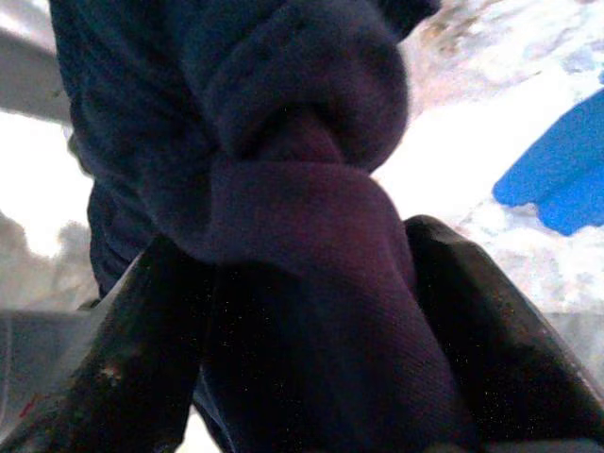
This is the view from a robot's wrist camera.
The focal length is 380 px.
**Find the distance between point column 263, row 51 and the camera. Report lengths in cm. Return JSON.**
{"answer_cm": 6}

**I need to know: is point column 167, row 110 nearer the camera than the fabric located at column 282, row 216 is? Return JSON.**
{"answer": false}

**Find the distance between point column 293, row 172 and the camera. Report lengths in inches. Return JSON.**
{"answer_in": 2}

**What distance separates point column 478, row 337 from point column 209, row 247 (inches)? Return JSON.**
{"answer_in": 2}

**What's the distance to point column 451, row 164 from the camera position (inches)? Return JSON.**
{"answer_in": 33}

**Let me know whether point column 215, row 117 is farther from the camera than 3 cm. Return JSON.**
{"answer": true}

